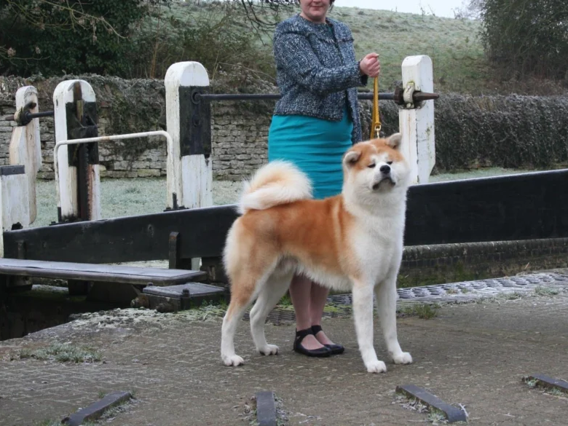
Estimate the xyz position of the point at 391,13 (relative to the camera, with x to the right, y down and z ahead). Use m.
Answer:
(5.31, -9.87, 45.49)

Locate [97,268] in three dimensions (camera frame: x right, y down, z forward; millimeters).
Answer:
(-1527, 454, 7570)

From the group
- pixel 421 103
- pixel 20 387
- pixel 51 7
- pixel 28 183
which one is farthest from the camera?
pixel 51 7

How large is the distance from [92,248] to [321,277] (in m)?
3.98

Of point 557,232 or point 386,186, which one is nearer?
point 386,186

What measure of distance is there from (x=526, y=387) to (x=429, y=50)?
34.8m

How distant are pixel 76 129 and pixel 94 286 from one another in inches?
73.6

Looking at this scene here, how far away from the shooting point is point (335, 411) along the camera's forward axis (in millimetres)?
3997

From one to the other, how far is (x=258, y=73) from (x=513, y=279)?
16297 mm

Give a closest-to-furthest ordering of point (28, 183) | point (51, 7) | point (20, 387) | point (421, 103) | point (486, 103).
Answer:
1. point (20, 387)
2. point (421, 103)
3. point (28, 183)
4. point (51, 7)
5. point (486, 103)

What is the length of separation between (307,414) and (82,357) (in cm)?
187

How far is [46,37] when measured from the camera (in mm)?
23528

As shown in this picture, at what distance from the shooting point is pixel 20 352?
5.52 metres

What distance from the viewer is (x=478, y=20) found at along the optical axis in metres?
43.3

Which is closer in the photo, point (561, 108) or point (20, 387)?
point (20, 387)

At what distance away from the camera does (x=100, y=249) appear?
27.6ft

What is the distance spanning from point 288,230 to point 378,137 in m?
0.80

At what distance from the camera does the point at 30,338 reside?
6.11 m

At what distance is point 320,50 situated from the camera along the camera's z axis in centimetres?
534

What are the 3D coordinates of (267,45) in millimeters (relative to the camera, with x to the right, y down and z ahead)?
(-523, -5346, 29395)

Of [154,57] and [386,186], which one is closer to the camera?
[386,186]

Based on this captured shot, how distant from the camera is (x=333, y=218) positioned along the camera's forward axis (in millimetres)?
5002

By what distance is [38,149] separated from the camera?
1095 cm
